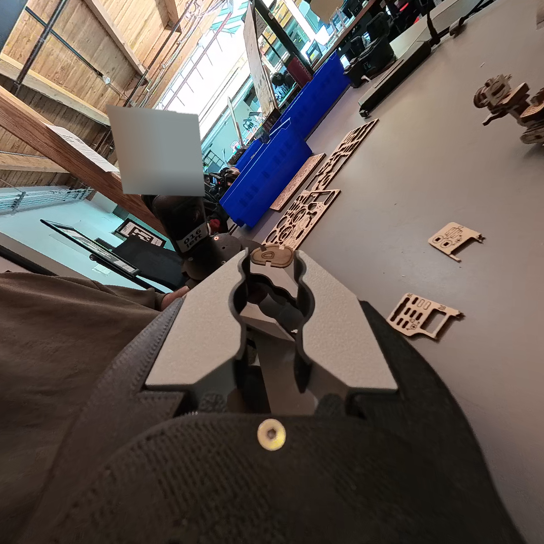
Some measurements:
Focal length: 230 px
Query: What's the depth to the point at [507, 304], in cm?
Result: Approximately 12.6cm.
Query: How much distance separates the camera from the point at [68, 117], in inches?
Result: About 157.2in.
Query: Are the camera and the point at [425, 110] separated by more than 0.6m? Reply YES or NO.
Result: NO
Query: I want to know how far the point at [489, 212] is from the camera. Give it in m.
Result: Somewhere near 0.164m.
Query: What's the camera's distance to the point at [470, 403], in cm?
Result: Roughly 11.5cm from the viewpoint.
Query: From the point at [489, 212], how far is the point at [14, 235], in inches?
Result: It comes to 188.2in.
